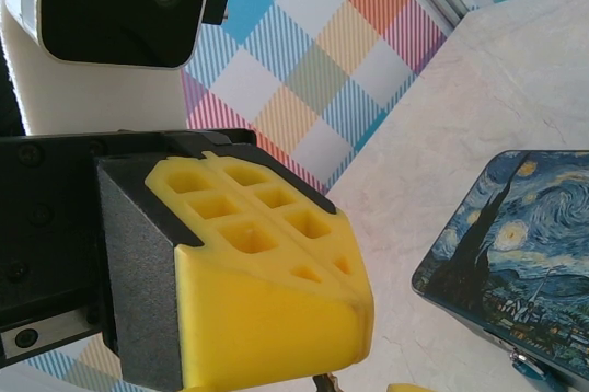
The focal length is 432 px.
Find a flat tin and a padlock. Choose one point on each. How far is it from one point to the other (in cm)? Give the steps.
Flat tin: pixel (561, 254), depth ~ 24.0 cm
Padlock: pixel (539, 374), depth ~ 26.1 cm
Offset in the image plane ~ 7.3 cm
Depth offset = 26.1 - 24.0 = 2.1 cm
Total distance = sqrt(offset in the image plane**2 + depth offset**2) = sqrt(7.3**2 + 2.1**2) = 7.6 cm
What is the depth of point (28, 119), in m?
0.12
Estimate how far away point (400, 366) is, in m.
0.39
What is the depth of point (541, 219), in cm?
26.4
